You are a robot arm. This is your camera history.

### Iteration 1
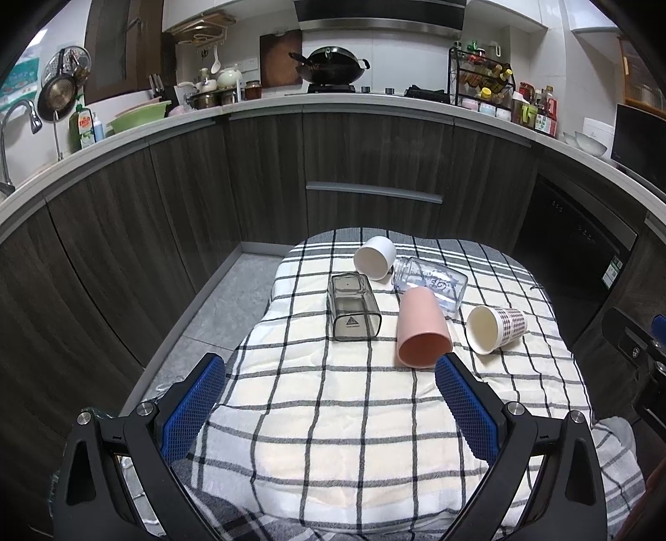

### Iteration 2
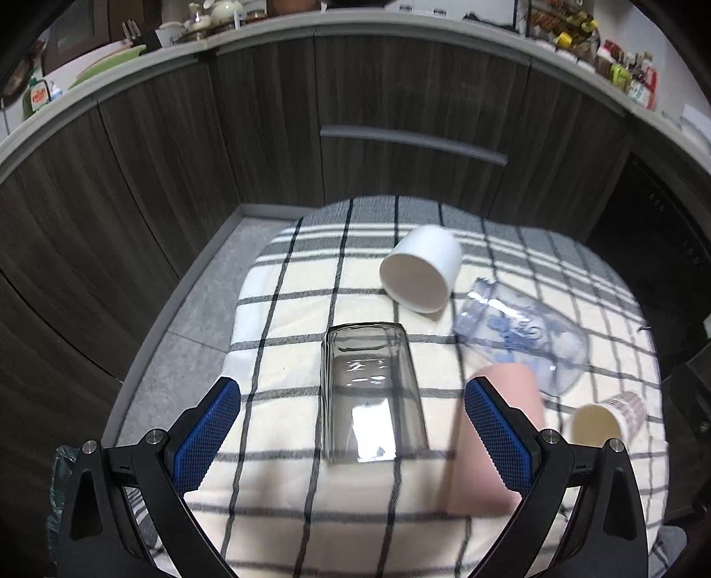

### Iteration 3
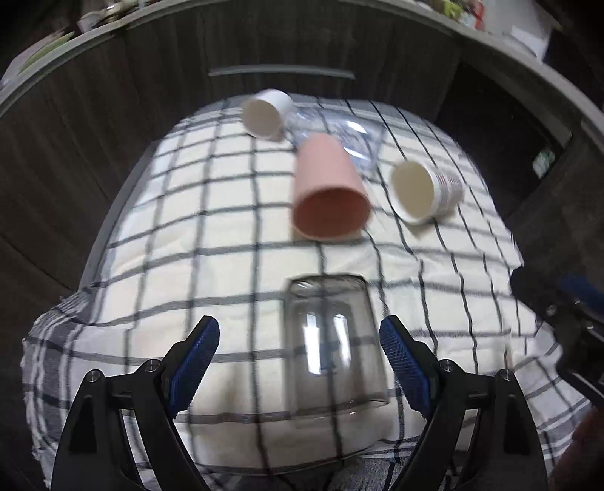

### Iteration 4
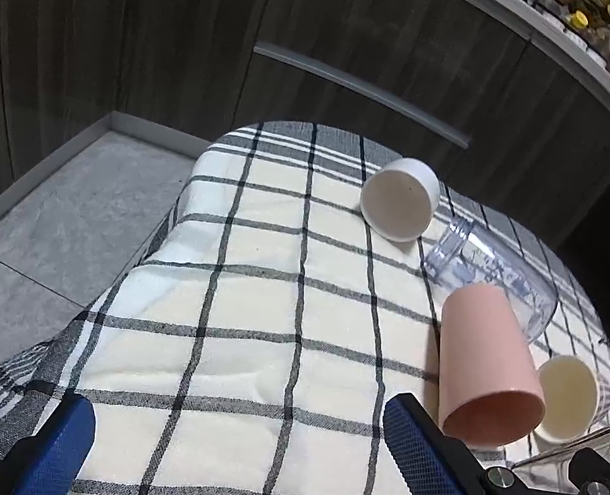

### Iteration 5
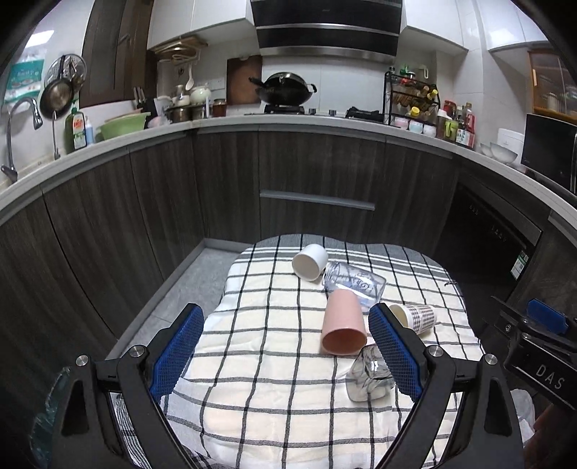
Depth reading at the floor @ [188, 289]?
Approx. 1.112 meters.
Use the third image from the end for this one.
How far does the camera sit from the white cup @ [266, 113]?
Approx. 0.277 meters.
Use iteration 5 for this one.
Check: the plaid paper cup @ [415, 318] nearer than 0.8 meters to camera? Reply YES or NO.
YES.
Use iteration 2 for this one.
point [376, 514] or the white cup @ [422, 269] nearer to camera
Point [376, 514].
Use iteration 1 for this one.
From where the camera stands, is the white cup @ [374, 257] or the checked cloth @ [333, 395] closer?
The checked cloth.
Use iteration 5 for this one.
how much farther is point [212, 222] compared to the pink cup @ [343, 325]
Approx. 0.984 meters.
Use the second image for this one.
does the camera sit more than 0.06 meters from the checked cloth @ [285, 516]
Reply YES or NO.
YES.
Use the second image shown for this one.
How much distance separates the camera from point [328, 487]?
Approx. 0.168 meters.
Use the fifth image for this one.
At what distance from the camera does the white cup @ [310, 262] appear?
Approx. 0.465 meters.
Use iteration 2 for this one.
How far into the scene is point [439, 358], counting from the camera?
Approx. 0.234 meters.
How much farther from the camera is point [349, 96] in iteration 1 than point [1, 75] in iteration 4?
0.224 meters.
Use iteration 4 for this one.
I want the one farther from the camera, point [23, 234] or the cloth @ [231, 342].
Point [23, 234].
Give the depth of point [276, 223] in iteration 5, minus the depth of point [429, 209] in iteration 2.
0.837 meters.
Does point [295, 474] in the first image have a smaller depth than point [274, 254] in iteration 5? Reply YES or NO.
YES.
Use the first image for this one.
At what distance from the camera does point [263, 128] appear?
Approx. 0.918 meters.
